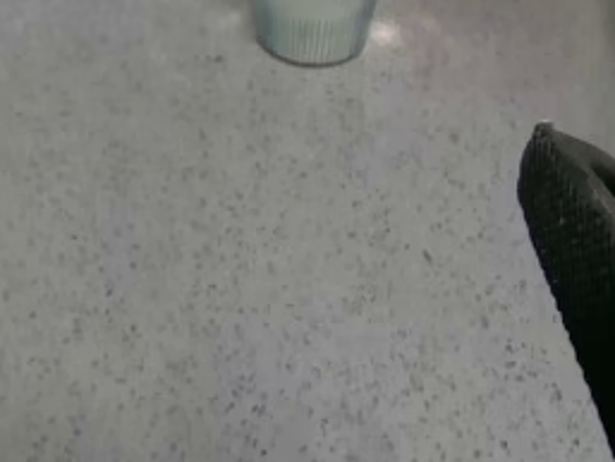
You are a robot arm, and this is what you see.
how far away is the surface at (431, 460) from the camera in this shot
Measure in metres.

0.330 metres

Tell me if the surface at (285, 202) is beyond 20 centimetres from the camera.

yes

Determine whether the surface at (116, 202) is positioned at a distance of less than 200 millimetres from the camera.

no

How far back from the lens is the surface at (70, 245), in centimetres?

38.0 centimetres

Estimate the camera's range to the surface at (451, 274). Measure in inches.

15.5 inches

